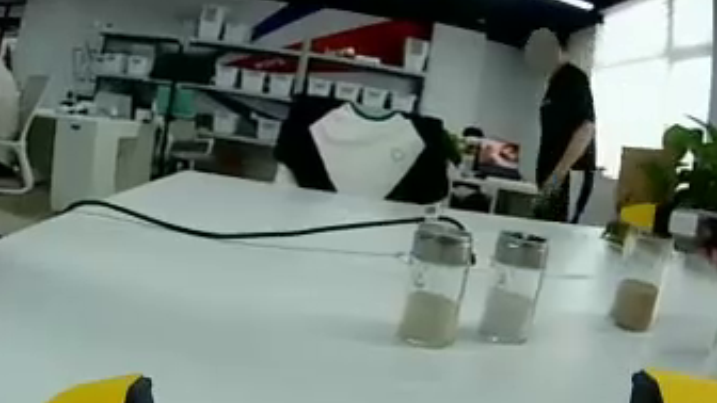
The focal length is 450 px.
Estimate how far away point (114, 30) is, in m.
4.372
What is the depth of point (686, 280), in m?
0.668
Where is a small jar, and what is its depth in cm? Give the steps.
Location: (440, 250)
Edge pixels: (410, 281), (465, 290)
Size in the image = √((465 - 410)² + (290 - 281)²) = 56 px
Actual size ≈ 4.2 cm
Distance from the camera = focal length × actual size / size in the image = 450 × 4.2 / 56 = 33.8 cm
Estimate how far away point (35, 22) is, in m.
4.102
